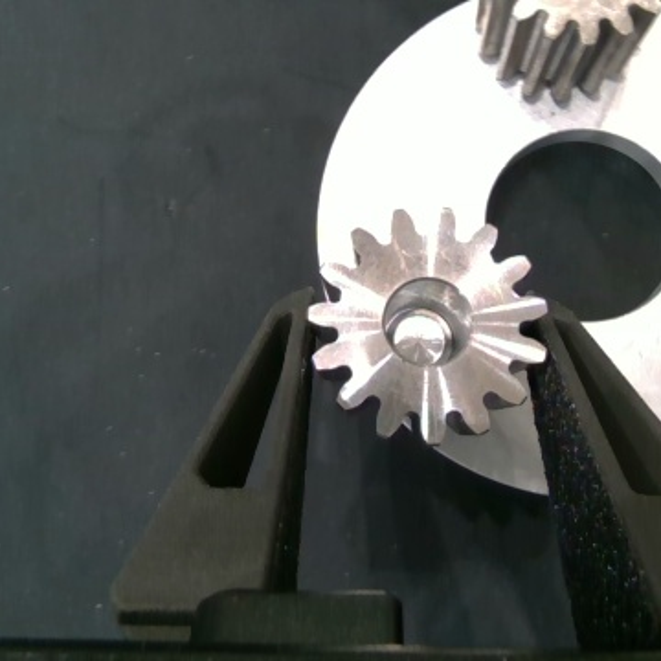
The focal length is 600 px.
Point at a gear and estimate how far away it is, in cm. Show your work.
Pixel: (430, 311)
Opposite edges: (424, 236), (432, 444)
Size in the image = √((432 − 424)² + (444 − 236)²) = 208 px
Real size ≈ 3.6 cm
Distance from the camera = focal length × real size ÷ size in the image = 600 × 3.6 ÷ 208 = 10.4 cm
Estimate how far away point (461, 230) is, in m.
0.156
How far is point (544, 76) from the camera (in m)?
0.150
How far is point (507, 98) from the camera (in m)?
0.158
